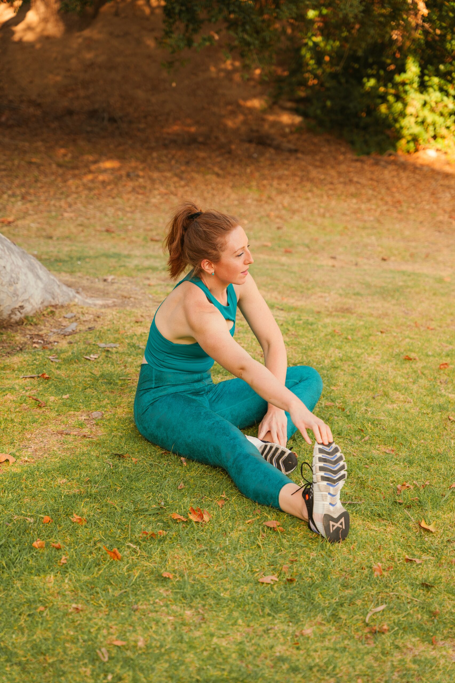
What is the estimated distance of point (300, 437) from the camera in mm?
3873

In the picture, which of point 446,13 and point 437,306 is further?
point 446,13

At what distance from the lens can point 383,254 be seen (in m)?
10.3

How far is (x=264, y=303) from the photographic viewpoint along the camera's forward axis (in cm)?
380

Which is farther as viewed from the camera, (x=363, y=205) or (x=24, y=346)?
(x=363, y=205)

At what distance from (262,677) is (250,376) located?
1379 mm

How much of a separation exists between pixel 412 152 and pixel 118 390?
14.8m

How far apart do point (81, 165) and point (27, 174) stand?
1.55m

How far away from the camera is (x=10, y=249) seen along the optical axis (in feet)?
17.3

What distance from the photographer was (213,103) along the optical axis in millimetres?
17672

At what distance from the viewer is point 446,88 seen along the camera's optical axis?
51.1ft

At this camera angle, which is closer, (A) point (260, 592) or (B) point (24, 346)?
(A) point (260, 592)

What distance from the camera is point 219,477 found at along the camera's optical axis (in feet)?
10.7

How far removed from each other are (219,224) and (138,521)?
1676 millimetres

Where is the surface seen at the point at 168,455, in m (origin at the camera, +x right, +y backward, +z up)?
(-0.36, -3.47, -0.71)

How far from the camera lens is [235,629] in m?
2.24

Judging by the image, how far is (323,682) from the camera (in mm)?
2047

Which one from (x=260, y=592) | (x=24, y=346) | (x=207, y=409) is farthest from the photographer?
(x=24, y=346)

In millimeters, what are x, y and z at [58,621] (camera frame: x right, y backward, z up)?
(-679, -2240, -1121)

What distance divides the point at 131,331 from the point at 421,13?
39.1 ft

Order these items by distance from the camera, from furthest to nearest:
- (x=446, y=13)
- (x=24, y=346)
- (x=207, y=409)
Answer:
(x=446, y=13), (x=24, y=346), (x=207, y=409)

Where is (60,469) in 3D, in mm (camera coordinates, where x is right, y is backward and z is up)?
(-985, -3293, -751)

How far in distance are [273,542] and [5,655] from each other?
126 cm
